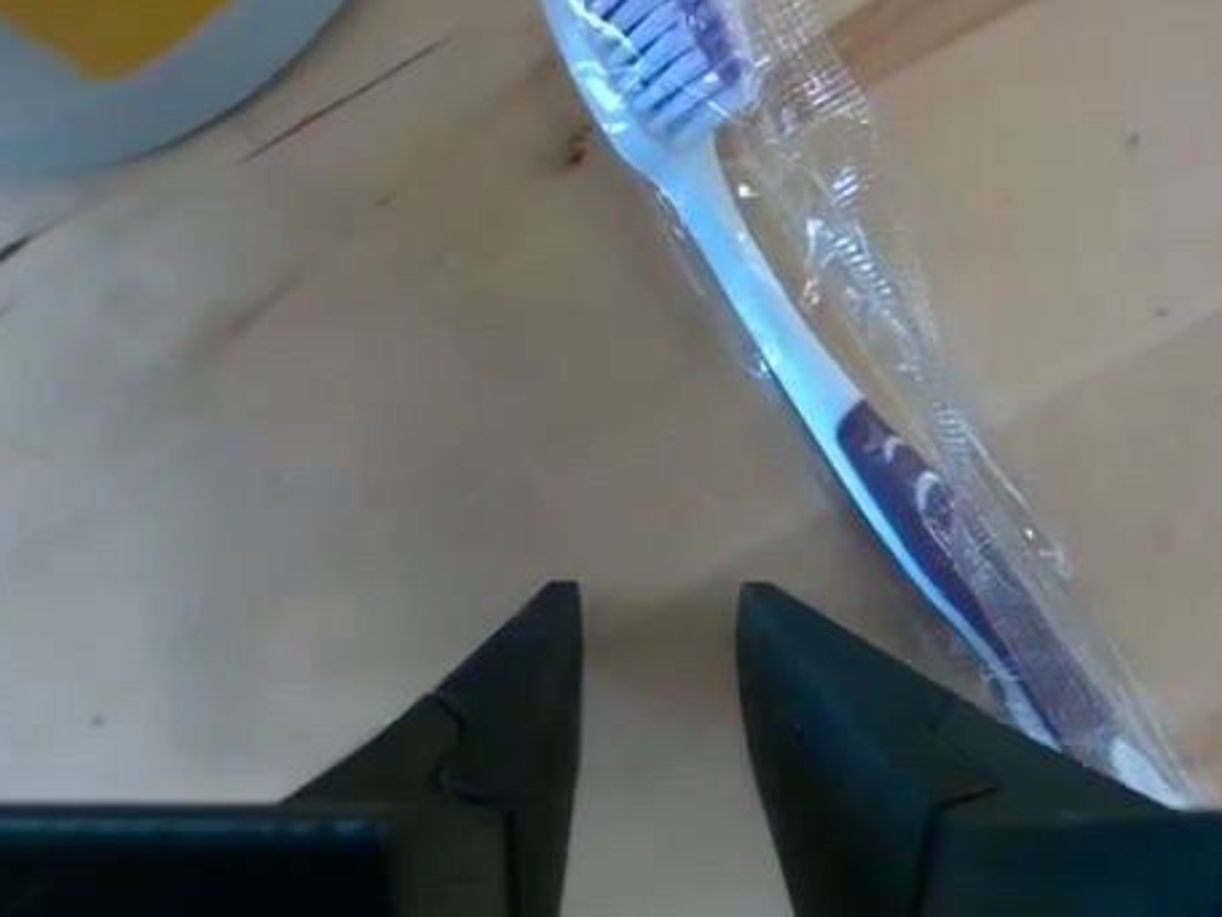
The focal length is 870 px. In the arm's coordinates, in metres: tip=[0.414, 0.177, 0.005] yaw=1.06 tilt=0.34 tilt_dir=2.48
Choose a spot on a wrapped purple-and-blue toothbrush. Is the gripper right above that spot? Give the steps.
Wrapped purple-and-blue toothbrush: pixel (856, 403)
Spot straight below the gripper: (654, 636)
Gap right in the picture ≈ 0.023 m
Gap up in the picture ≈ 0.029 m
Picture right, in the arm's axes = (cos(yaw), sin(yaw)) = (cos(1.06), sin(1.06)) = (0.489, 0.872)
Picture up, in the arm's axes = (-sin(yaw), cos(yaw)) = (-0.872, 0.489)
Move = gap right · picture right + gap up · picture up = 0.023 · (0.489, 0.872) + 0.029 · (-0.872, 0.489) = (-0.014, 0.034) m
Target = tip + move = (0.414, 0.177) + (-0.014, 0.034) = (0.400, 0.211) m
Distance to move = √((-0.014)² + 0.034²) = 0.037 m
Lined up (within 0.02 m)? 0.037 ≥ 0.02, so no
